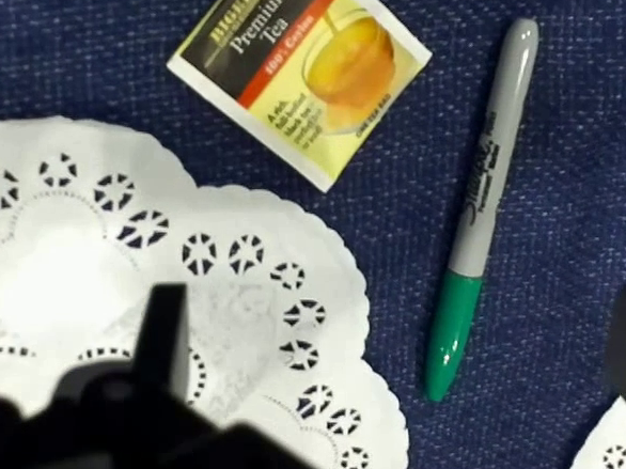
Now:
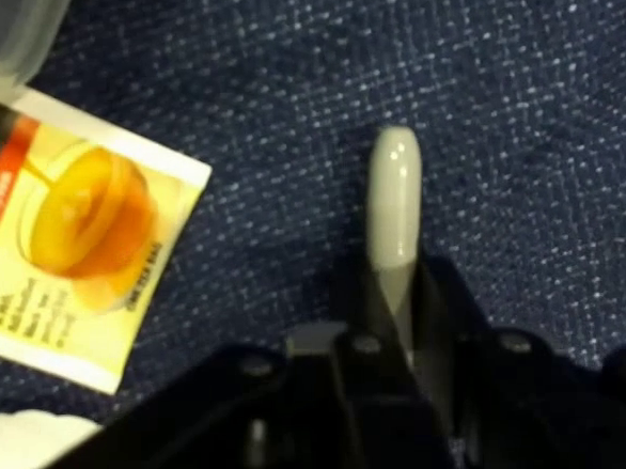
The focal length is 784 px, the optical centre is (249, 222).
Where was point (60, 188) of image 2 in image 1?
[340, 37]
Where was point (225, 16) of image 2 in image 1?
out of view
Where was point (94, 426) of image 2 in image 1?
[303, 214]
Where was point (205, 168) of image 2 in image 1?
[428, 53]
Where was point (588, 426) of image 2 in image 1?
on the gripper
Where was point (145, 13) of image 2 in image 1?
out of view
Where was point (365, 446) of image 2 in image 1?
on the gripper
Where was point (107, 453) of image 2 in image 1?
on the gripper
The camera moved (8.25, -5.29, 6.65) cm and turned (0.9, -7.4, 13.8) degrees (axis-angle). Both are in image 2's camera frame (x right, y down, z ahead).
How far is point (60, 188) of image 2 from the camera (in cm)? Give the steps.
Same point in image 1: (340, 37)
Lens distortion: small
With the camera's turn undone = (340, 37) rotated by (-0.9, 7.4, -13.8) degrees = (397, 17)
Parallax in x = 397 − 60 = 337 px
Pixels from centre = 397 − 249 = 148 px
Depth = (focal length × move right − pixels from centre × move ahead) ÷ parallax = (784 × 8.25 − 148 × 6.65) ÷ 337 = (6468 − 984.2) ÷ 337 = 5483.8 ÷ 337 = 16.3 cm
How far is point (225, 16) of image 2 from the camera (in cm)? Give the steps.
Same point in image 1: out of view, so can't triangulate
Depth ≈ 16.0 cm
